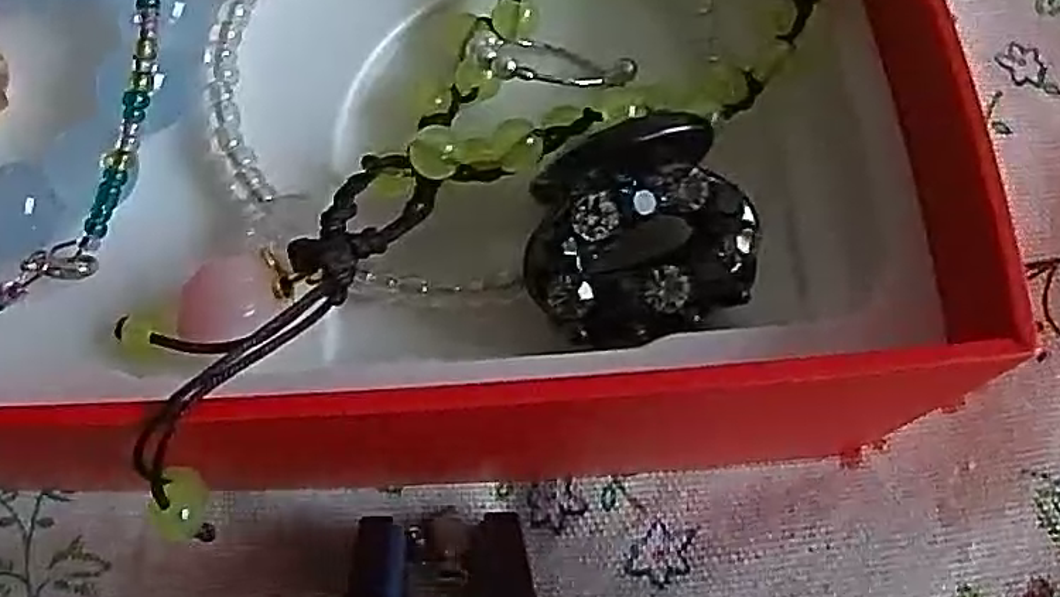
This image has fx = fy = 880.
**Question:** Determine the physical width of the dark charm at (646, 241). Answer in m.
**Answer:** 0.023 m

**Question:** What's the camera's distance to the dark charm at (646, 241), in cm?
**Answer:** 8.1 cm

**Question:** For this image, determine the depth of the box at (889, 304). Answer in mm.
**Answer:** 78 mm

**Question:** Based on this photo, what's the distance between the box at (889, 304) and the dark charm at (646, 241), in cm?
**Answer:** 2.6 cm

